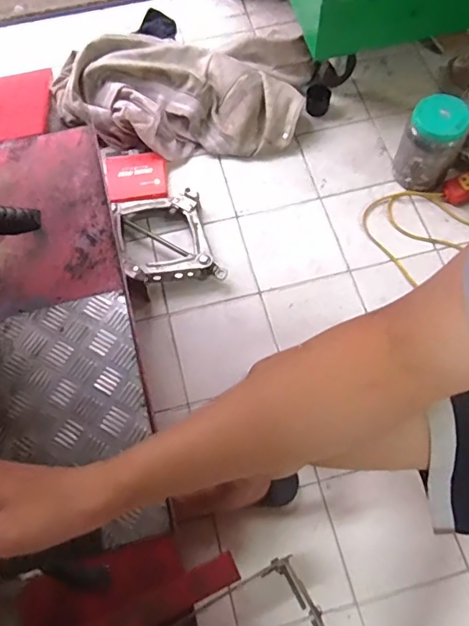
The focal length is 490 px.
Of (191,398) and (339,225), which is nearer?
(191,398)

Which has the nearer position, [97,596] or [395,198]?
[97,596]

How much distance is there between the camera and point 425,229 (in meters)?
1.051

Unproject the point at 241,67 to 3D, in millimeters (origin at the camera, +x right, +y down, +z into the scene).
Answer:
(17, -588, 1189)

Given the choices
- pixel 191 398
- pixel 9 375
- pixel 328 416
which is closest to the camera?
pixel 328 416

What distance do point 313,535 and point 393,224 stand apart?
655 millimetres

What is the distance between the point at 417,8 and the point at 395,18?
0.147ft

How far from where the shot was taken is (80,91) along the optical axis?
1139 mm

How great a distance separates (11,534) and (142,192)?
91.5cm

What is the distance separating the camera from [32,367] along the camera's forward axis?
77.9cm

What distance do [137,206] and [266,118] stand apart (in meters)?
0.370

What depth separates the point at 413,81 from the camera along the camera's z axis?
1233 millimetres

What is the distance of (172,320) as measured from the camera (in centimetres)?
100.3

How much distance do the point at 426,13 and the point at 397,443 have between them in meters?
1.043

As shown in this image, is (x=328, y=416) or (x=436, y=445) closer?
(x=328, y=416)

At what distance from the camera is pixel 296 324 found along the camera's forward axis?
976 mm

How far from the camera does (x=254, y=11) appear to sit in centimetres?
138.9

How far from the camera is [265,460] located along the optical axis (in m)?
0.351

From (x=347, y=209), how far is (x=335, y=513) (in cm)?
63.5

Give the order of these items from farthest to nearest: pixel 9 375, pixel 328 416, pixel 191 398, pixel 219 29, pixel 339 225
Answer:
pixel 219 29, pixel 339 225, pixel 191 398, pixel 9 375, pixel 328 416

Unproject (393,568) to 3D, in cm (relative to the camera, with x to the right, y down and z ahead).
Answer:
(26.6, 42.7, 79.5)

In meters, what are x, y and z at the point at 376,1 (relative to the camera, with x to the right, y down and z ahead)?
(0.298, -0.650, 1.039)

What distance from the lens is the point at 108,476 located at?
32.2 cm
